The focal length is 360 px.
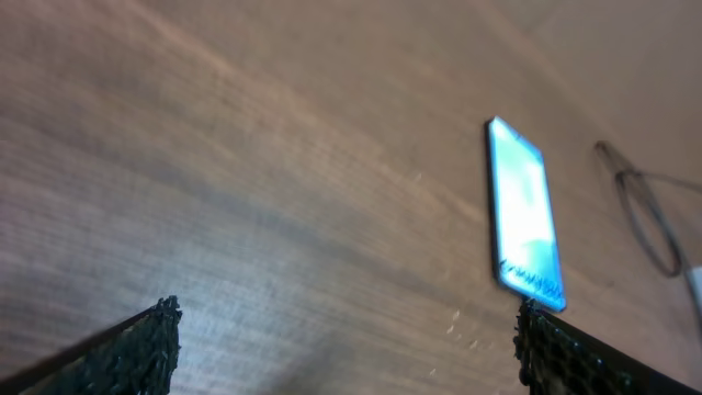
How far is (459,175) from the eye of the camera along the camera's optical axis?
0.265 metres

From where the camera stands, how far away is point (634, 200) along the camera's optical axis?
51.8 centimetres

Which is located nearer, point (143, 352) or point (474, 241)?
point (143, 352)

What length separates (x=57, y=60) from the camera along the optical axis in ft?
0.441

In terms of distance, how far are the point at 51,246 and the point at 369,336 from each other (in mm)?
127

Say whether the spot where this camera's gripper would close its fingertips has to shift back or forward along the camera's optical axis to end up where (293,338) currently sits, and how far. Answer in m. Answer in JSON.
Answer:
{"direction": "forward", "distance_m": 0.051}

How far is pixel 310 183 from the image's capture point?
18.1cm

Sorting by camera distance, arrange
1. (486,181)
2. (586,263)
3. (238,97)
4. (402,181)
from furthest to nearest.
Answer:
1. (586,263)
2. (486,181)
3. (402,181)
4. (238,97)

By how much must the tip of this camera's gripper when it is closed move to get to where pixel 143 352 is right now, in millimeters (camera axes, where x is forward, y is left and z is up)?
(-16, 46, -1)

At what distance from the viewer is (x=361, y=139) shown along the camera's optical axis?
217mm

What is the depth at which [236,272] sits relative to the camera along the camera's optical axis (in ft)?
0.469

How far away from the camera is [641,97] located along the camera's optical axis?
0.586 metres

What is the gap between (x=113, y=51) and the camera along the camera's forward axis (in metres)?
0.148

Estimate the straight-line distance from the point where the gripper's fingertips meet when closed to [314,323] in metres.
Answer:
0.064

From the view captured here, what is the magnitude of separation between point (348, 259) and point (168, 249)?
0.081 m

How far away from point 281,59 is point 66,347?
6.47 inches

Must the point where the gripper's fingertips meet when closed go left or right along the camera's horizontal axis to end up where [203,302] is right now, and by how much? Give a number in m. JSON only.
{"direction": "left", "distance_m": 0.054}

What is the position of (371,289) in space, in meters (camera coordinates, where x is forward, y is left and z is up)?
(0.178, -0.010, -0.045)

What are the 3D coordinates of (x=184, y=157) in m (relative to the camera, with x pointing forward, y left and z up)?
(0.149, 0.070, 0.017)

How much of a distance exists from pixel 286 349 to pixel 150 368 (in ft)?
0.218

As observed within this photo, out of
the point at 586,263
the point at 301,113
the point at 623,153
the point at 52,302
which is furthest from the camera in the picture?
the point at 623,153

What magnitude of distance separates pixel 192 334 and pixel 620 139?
0.730 meters

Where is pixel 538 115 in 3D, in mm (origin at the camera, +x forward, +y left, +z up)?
(416, -219, 97)

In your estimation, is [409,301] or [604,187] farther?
[604,187]

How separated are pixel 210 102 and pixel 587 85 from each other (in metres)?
0.633

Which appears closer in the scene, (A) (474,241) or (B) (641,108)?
(A) (474,241)

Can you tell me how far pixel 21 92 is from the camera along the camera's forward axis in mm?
123
